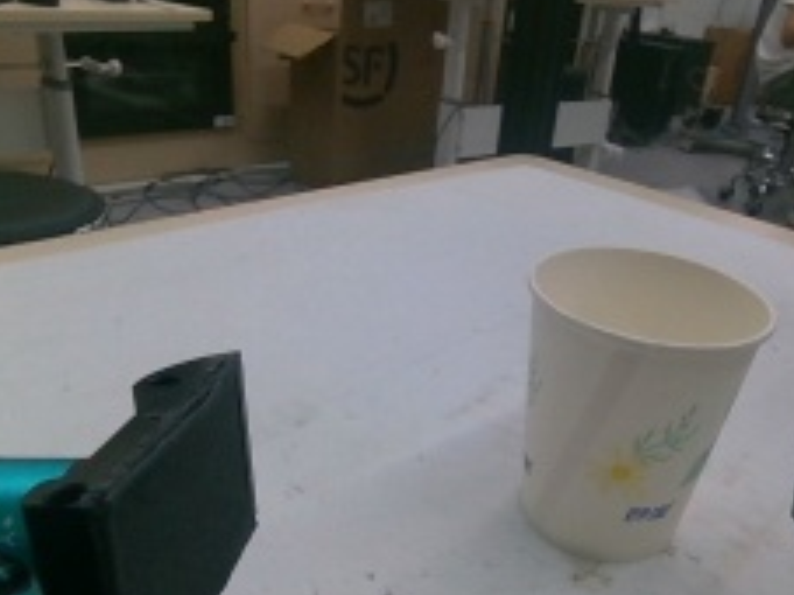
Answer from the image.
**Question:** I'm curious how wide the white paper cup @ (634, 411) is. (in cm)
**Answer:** 5.6 cm

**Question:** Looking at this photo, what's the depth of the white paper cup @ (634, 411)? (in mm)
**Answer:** 204 mm

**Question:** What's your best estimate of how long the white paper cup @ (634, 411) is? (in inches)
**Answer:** 3.8 in

